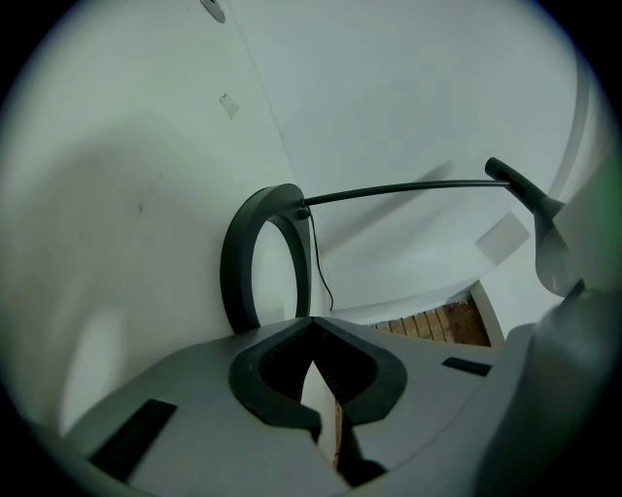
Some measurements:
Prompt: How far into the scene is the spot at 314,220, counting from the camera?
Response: 0.349 meters

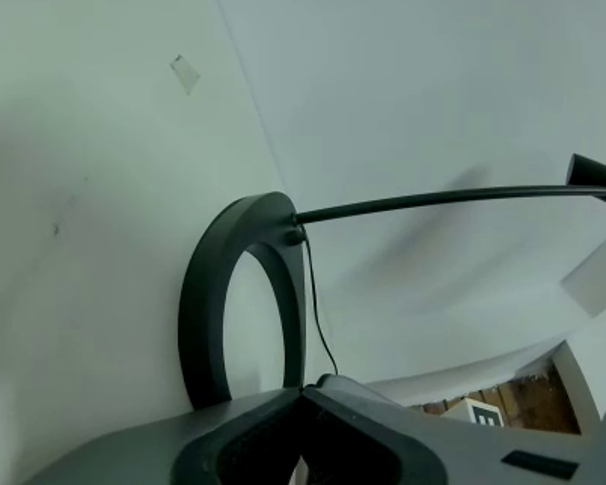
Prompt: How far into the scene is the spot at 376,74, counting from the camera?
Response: 0.221 meters

